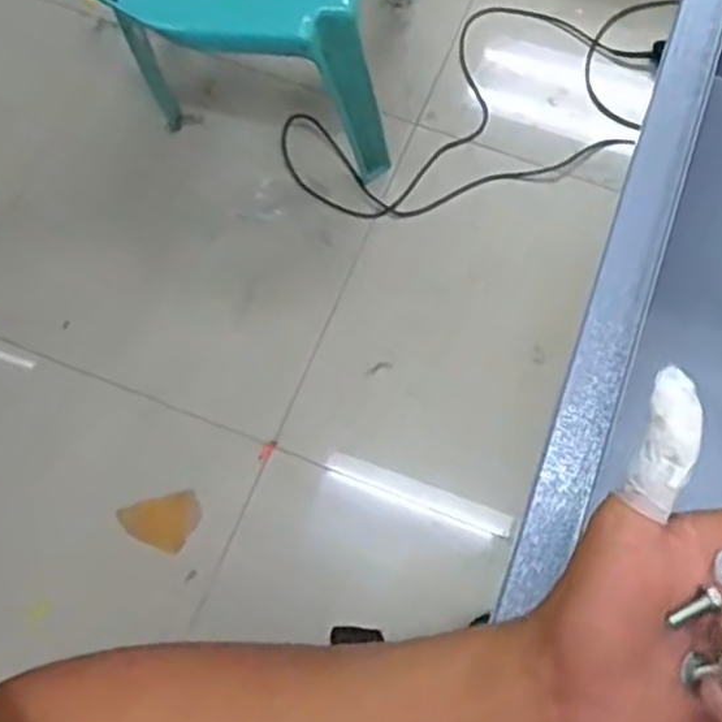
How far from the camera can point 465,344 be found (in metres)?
1.473

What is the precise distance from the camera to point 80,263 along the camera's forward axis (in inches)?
66.08

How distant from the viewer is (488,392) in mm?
1489

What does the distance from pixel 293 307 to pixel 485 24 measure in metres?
0.643

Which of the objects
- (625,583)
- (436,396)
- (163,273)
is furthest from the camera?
(163,273)

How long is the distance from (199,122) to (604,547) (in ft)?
4.640

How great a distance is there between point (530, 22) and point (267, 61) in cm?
49.5

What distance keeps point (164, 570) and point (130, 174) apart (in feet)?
2.294

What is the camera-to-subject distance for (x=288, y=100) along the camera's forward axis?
1.629 metres

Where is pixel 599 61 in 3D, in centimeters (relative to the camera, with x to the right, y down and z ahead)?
(43.9, -55.4, 151.6)

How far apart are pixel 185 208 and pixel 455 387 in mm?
592

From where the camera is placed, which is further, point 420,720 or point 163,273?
point 163,273

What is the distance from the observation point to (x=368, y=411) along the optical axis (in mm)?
1469

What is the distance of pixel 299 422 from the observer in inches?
58.45

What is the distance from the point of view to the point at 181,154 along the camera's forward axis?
5.320 feet

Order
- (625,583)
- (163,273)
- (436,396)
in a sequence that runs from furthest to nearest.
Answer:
(163,273)
(436,396)
(625,583)

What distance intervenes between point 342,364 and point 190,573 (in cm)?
38.6

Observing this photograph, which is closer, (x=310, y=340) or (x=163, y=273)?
(x=310, y=340)

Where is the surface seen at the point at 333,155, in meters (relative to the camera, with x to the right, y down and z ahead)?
(-0.049, -0.368, 1.545)

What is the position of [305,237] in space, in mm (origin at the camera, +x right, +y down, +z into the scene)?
(-95, -219, 1535)

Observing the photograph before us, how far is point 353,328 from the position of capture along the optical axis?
1.474m

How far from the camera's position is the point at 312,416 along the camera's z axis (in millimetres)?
1476

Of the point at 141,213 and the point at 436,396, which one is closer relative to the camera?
the point at 436,396
